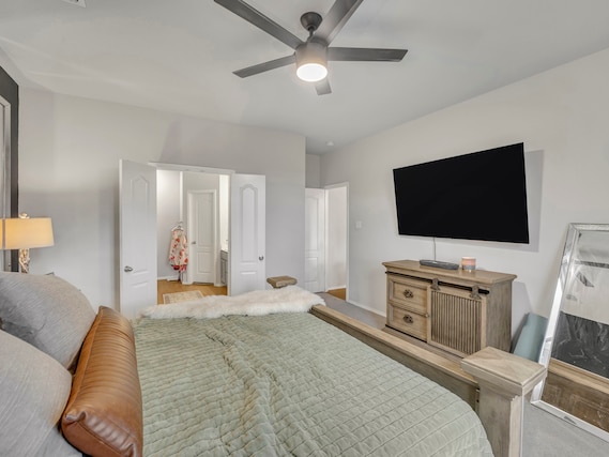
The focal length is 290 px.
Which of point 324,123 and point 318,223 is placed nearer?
point 324,123

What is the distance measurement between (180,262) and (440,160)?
5153 millimetres

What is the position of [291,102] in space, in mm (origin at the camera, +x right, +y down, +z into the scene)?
(-129, -1386, 3214)

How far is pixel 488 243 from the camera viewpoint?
9.49ft

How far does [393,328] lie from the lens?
3.29m

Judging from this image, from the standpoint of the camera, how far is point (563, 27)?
6.21ft

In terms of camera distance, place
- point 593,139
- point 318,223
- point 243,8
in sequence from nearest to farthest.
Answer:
point 243,8 < point 593,139 < point 318,223

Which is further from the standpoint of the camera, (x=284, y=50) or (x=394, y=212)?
(x=394, y=212)

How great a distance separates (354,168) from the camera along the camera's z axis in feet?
15.3

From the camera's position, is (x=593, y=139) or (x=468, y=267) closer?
(x=593, y=139)

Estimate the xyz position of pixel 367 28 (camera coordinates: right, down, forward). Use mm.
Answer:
(435, -1358, 1964)

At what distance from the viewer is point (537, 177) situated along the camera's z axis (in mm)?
2518

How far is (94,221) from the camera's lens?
10.7 feet

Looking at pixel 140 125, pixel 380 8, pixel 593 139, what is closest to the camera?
pixel 380 8

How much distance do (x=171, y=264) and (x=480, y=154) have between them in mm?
5918

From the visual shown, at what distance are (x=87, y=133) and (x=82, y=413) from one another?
135 inches

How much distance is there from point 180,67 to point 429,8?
197 centimetres

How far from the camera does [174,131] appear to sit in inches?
143

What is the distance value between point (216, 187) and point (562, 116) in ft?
17.3

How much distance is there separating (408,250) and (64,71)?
3974 millimetres

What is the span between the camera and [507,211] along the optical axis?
2.60 meters

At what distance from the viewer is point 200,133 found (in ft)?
12.4

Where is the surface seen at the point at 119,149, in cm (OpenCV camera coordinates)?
(-207, -89, 339)
